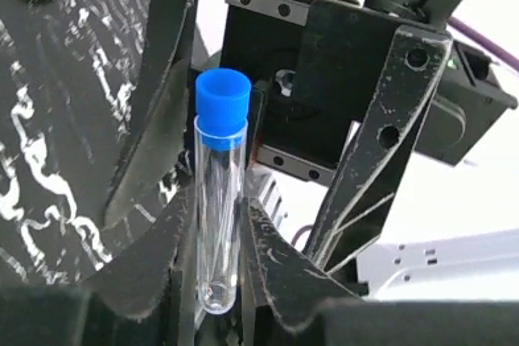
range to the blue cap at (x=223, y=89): 0.12 meters.
